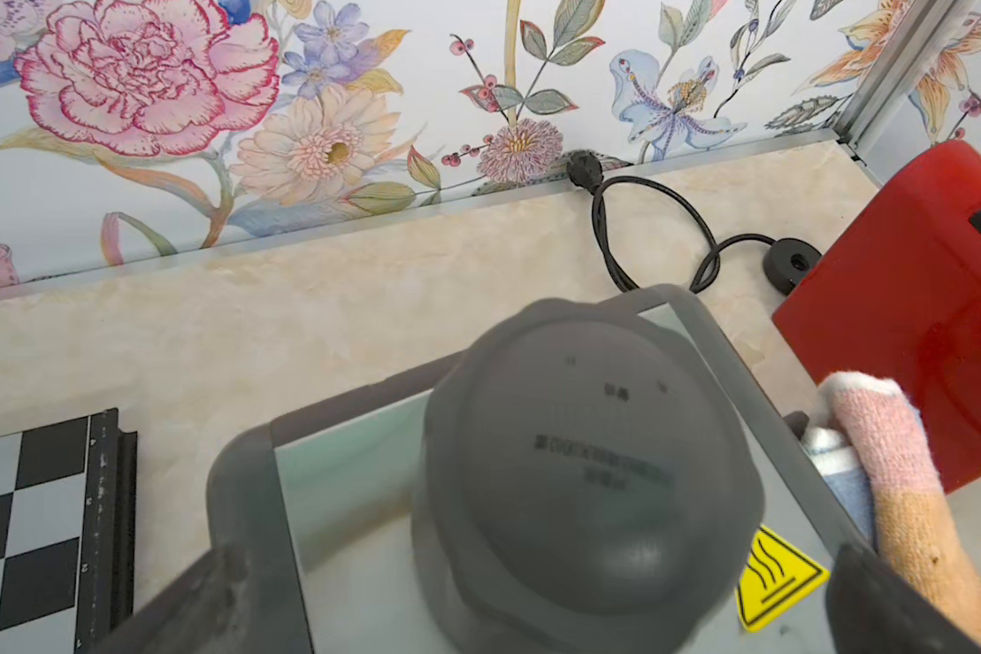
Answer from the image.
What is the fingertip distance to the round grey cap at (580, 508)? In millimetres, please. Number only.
17
